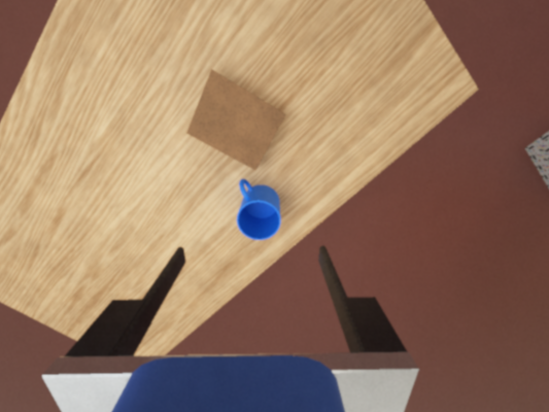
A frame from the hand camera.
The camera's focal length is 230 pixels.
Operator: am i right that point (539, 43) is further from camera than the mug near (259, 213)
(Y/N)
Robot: Y.
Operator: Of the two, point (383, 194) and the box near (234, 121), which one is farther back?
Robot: That would be point (383, 194).
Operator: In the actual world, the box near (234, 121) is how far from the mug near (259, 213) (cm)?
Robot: They're about 21.9 centimetres apart.
